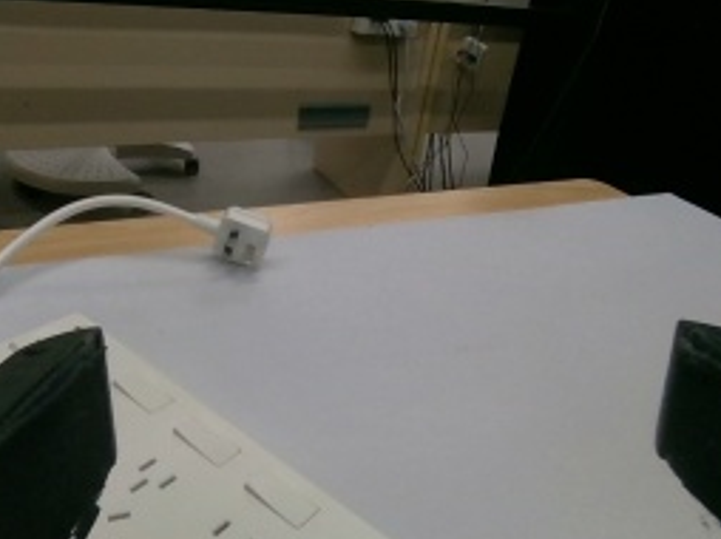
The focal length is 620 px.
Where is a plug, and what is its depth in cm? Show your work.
Pixel: (242, 234)
Endpoints: (217, 229), (266, 243)
Size in pixels = sqrt((266 - 217)**2 + (243 - 229)**2) = 51 px
Physical size ~ 3.5 cm
Depth = focal length * physical size / size in pixels = 620 * 3.5 / 51 = 42.5 cm
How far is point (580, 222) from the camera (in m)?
0.59
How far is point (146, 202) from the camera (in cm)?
42.2
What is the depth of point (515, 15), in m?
1.30
